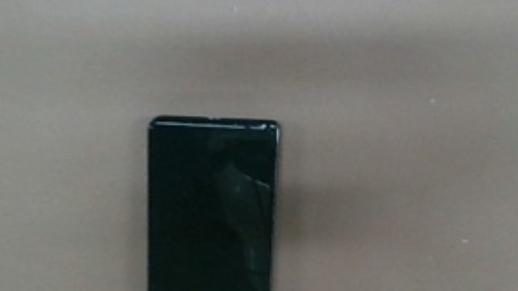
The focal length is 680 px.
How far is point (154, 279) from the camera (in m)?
0.391
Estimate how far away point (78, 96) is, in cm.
37.3
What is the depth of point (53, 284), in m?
0.401
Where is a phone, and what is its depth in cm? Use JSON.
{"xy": [214, 247], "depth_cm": 38.6}
